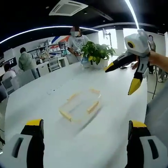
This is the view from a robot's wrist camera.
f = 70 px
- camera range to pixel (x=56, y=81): 68.1 cm.
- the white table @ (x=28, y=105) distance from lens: 39.6 cm.
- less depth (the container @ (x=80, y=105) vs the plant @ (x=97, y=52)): The container.
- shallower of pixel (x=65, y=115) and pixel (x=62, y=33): Pixel (x=65, y=115).
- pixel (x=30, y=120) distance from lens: 27.9 cm.
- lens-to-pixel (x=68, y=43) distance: 151.5 cm.
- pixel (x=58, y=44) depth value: 494.2 cm.
